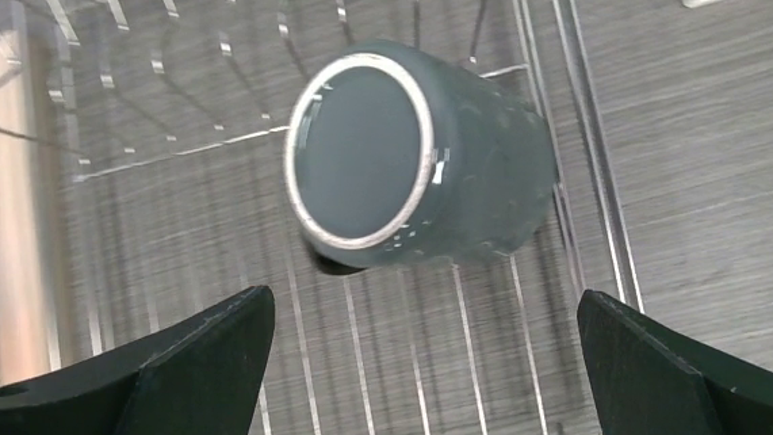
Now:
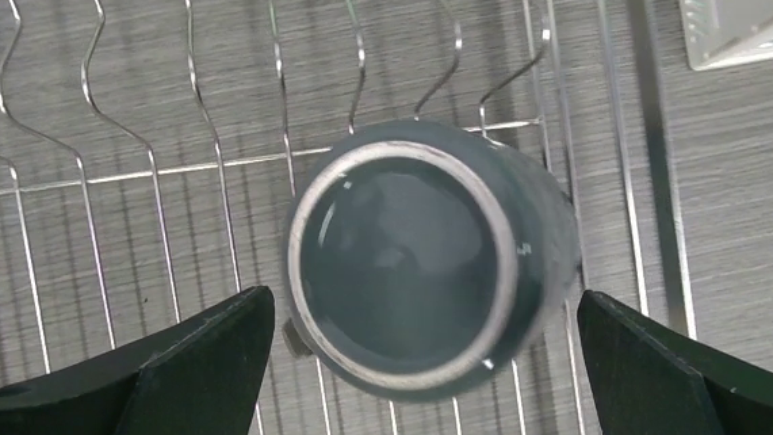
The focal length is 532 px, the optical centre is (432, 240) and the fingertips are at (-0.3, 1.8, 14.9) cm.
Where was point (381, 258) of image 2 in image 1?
[344, 153]
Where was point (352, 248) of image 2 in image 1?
[326, 150]
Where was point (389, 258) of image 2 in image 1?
[350, 151]
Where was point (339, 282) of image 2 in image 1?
[318, 178]
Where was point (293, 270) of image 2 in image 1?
[289, 178]
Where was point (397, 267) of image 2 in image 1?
[356, 158]
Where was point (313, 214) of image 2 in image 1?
[299, 128]
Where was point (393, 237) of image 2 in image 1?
[351, 134]
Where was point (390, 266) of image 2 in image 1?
[351, 158]
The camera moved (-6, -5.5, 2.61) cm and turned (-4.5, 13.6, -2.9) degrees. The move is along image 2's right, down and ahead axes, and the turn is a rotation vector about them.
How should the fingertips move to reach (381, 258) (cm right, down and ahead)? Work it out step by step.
Match in image 1: (344, 153)
Lens distortion: small
With the camera's turn undone = (344, 153) rotated by (4.5, -13.6, 2.9) degrees = (210, 93)
Shift in x = 210 - 381 = -171 px
Pixels from centre = 210 - 432 = -222 px
Depth = (focal length * move right - pixels from centre * move ahead) / shift = (532 * (-6) - (-222) * 2.61) / (-171) = (-3192 - (-579.42)) / (-171) = -2612.58 / (-171) = 15.3 cm
Right of the camera = (x - centre x) * depth / focal length = (381 - 432) * 15.3 / 532 = -1.5 cm
Down from the camera = (y - centre y) * depth / focal length = (258 - 240) * 15.3 / 532 = 0.5 cm
Offset = (right, down, depth) - fingertips = (-1.5, 0.5, 15.3) - (-0.3, 1.8, 14.9) = (-1.2, -1.3, 0.4) cm
Between the fingers? maybe
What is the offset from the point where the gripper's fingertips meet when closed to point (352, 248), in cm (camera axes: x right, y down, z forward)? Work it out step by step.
Match in image 1: (326, 150)
Lens distortion: small
With the camera's turn undone = (326, 150) rotated by (4.5, -13.6, 2.9) degrees = (189, 88)
Shift in x = 189 - 352 = -163 px
Pixels from centre = 189 - 432 = -243 px
Depth = (focal length * move right - pixels from centre * move ahead) / shift = (532 * (-6) - (-243) * 2.61) / (-163) = (-3192 - (-634.23)) / (-163) = -2557.77 / (-163) = 15.7 cm
Right of the camera = (x - centre x) * depth / focal length = (352 - 432) * 15.7 / 532 = -2.4 cm
Down from the camera = (y - centre y) * depth / focal length = (248 - 240) * 15.7 / 532 = 0.2 cm
Offset = (right, down, depth) - fingertips = (-2.4, 0.2, 15.7) - (-0.3, 1.8, 14.9) = (-2.1, -1.6, 0.8) cm
Between the fingers? no
